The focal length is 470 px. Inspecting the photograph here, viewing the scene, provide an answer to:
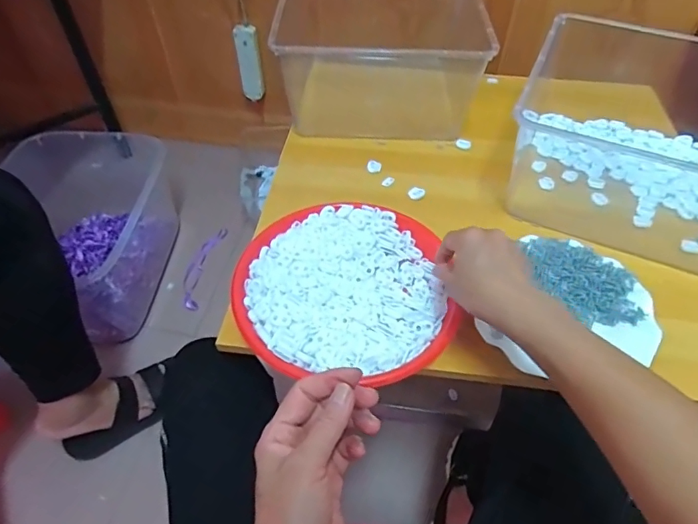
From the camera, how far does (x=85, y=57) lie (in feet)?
3.66

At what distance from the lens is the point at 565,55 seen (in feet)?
3.34

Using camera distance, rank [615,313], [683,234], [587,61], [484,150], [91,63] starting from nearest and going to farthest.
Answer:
[615,313]
[683,234]
[484,150]
[587,61]
[91,63]

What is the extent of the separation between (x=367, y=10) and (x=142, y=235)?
2.377 feet

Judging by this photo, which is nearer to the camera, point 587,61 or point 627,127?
point 627,127

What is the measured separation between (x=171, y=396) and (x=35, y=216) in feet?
1.08

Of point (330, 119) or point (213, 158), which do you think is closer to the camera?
point (330, 119)

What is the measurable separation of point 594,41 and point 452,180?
621mm

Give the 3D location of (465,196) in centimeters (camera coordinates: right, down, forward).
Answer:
(15.6, -8.7, 63.2)

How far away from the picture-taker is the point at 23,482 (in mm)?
795

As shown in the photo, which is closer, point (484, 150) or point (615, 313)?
point (615, 313)

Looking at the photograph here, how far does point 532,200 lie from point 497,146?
0.354 ft

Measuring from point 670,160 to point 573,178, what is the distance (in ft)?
0.46

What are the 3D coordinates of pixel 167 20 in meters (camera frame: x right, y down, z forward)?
(-0.434, -0.578, 1.128)

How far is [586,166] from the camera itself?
0.65m

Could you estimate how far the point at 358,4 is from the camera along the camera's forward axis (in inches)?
41.37

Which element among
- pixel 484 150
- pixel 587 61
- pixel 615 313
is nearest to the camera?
pixel 615 313

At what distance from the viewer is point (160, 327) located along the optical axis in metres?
1.06

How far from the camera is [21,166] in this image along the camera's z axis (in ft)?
3.32

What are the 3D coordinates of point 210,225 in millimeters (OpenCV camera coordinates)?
(-376, -99, 1285)

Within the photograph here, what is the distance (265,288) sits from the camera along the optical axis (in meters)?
0.49

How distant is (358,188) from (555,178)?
0.27 metres

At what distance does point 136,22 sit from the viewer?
1.11 metres
